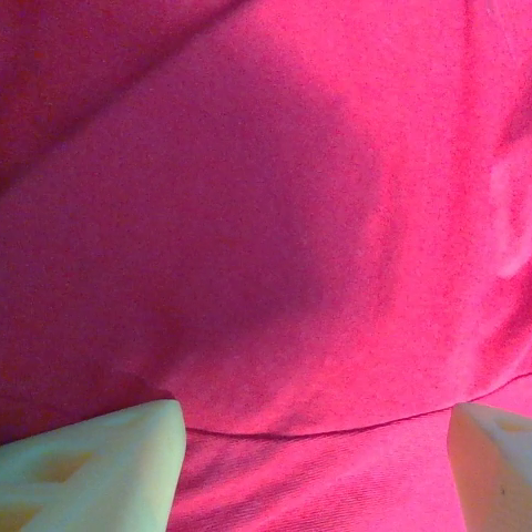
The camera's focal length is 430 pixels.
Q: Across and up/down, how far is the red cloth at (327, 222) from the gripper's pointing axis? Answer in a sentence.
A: It's 0.003 m to the right and 0.033 m up in the gripper's frame.
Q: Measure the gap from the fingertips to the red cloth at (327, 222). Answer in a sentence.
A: The fingertips are 0.048 m from the red cloth.
